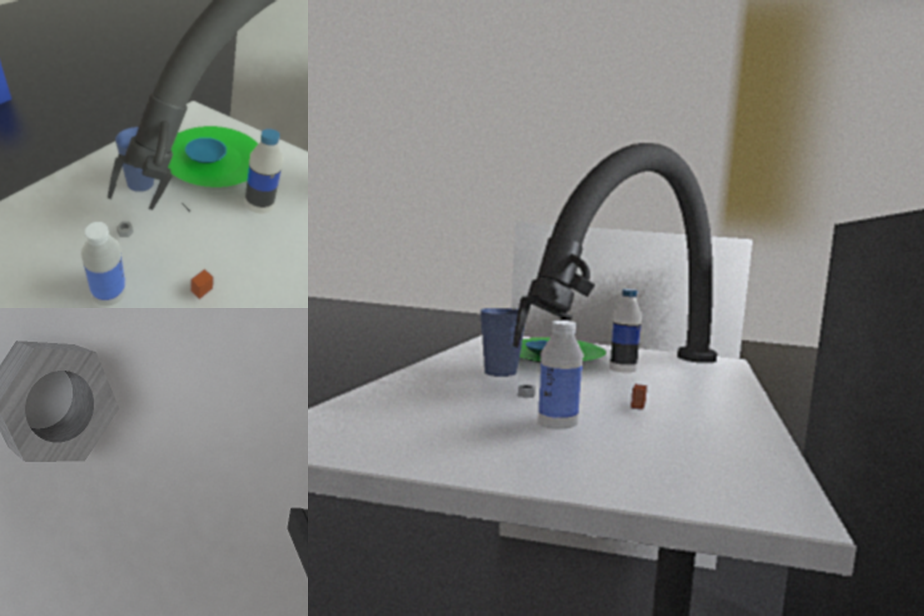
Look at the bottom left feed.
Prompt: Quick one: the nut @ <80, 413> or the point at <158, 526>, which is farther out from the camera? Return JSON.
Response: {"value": "point at <158, 526>"}

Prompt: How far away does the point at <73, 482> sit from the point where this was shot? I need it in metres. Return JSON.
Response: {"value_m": 0.184}

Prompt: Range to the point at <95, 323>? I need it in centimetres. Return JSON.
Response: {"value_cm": 17.5}

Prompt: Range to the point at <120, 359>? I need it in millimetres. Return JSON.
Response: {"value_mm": 180}

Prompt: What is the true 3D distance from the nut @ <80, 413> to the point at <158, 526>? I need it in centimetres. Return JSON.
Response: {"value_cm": 4.5}

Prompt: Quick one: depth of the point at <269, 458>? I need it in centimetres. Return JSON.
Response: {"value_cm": 21.1}

